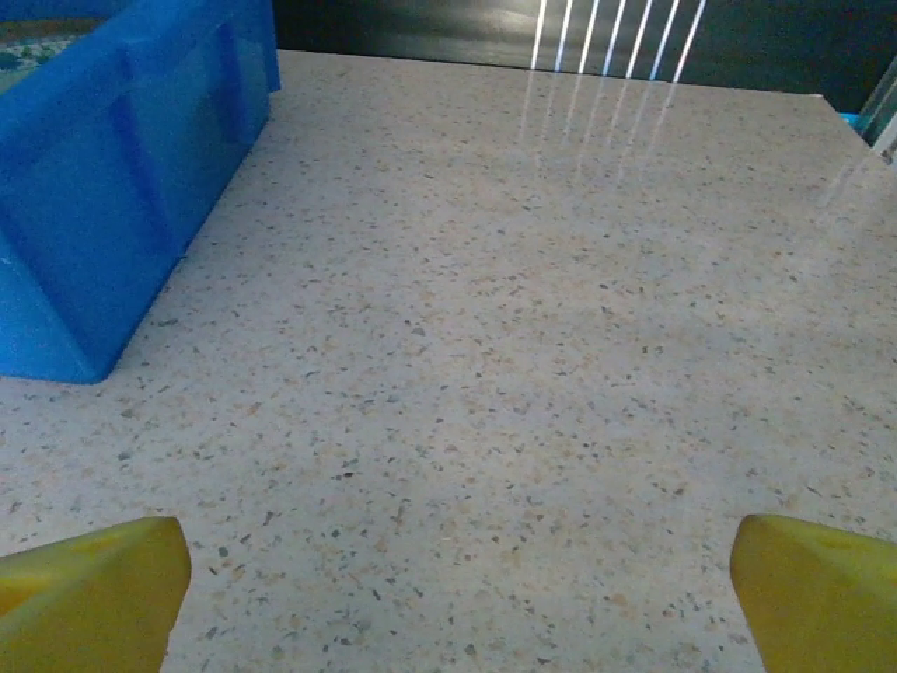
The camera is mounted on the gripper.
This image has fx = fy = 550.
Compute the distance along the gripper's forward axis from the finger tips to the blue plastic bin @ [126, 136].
126 mm.
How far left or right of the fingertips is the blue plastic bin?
111 mm left.
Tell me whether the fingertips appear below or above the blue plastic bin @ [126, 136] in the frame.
Below.
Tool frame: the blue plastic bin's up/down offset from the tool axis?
53 mm up.
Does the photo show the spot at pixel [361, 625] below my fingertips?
Yes.
